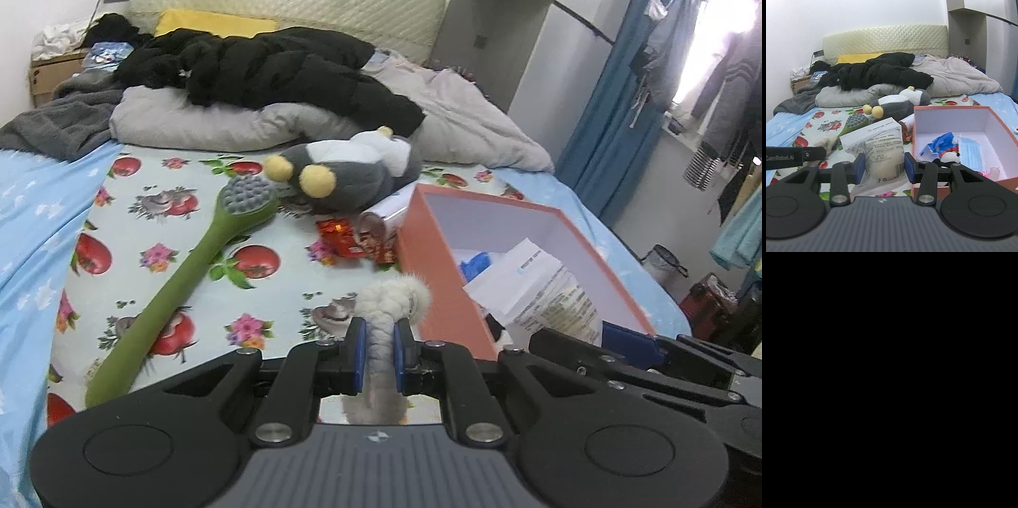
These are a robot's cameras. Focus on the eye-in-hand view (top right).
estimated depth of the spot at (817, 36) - 174 centimetres
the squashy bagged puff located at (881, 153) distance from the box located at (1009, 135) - 42 centimetres
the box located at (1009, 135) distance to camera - 35 centimetres
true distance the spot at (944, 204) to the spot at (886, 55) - 119 centimetres
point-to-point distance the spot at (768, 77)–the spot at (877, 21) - 164 centimetres
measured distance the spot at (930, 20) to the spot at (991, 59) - 104 centimetres
